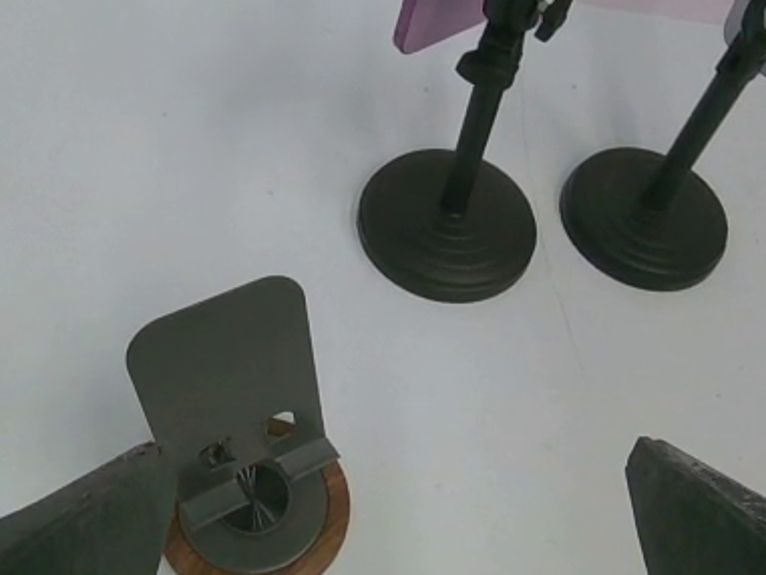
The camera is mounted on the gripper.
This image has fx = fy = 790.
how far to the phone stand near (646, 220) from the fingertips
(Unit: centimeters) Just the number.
40.6
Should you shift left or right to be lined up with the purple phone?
right
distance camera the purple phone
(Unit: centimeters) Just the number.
39.3
